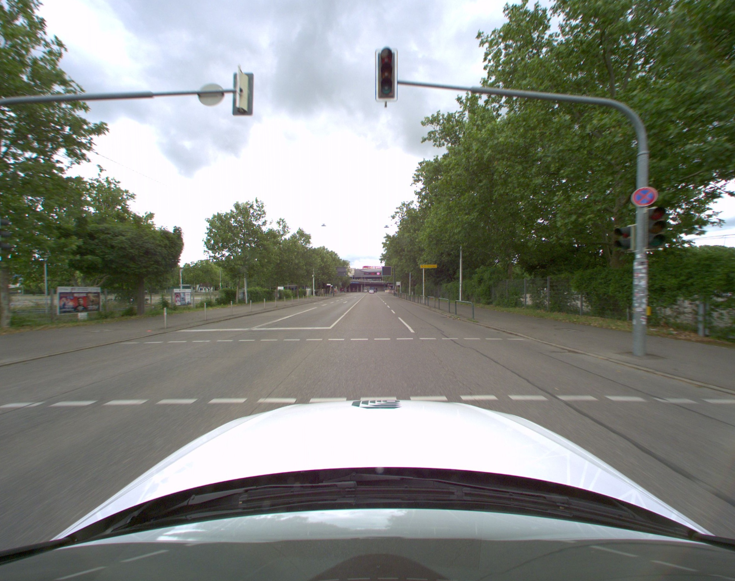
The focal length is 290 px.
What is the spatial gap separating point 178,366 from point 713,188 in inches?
618

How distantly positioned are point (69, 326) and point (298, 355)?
11560 mm

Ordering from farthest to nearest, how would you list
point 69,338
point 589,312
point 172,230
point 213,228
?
1. point 213,228
2. point 172,230
3. point 589,312
4. point 69,338

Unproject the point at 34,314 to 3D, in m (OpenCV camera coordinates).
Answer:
(-13.23, 0.96, 11.91)

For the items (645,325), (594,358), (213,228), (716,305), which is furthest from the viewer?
(213,228)

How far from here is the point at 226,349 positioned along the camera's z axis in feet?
26.1

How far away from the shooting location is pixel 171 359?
6.78 m

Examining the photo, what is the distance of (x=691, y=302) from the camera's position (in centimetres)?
923

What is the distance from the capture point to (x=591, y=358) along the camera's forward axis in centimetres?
668

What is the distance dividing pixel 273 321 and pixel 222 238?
42.2 feet

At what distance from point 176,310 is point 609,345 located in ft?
76.2

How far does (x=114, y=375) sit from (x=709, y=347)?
43.1 ft

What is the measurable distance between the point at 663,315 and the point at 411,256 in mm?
34777

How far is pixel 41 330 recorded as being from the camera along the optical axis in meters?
10.9

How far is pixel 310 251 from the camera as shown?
54.0 meters

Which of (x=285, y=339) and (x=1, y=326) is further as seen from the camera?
(x=1, y=326)

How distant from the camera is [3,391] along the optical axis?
4705 mm

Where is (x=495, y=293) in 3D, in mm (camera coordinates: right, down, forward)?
(10311, 196, 23570)

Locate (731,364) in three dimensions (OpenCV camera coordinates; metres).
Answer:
(7.12, 1.42, 5.65)

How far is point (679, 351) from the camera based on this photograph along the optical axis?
6675mm

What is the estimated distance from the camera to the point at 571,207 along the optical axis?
10.3 m

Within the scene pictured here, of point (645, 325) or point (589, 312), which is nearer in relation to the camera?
point (645, 325)

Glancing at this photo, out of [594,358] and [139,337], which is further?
[139,337]
